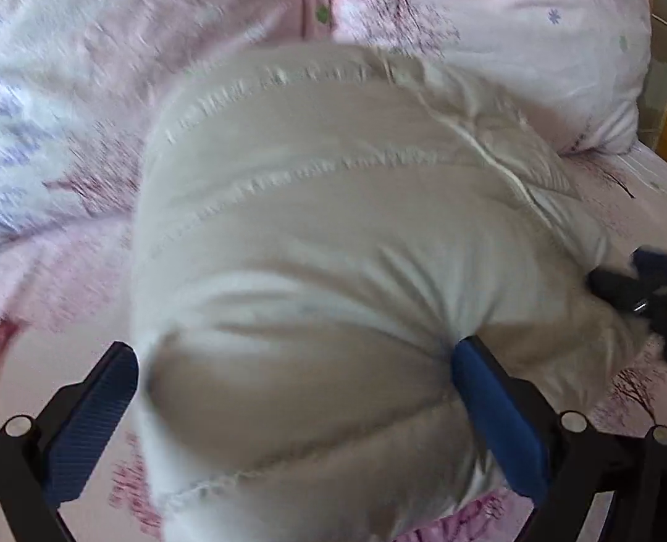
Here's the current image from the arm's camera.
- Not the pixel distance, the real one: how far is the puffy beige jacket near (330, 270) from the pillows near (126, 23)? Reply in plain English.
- Just about 13.2 inches.
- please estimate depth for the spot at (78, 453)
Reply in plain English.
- I'd estimate 2.6 inches.
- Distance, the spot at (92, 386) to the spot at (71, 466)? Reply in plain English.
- Just about 0.9 inches.
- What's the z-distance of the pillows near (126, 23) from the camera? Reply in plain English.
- Depth: 10.4 inches.
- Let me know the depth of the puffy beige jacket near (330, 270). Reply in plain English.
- 4.5 inches from the camera.
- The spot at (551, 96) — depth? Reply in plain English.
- The spot at (551, 96) sits about 14.9 inches away.
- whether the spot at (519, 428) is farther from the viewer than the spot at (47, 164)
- No
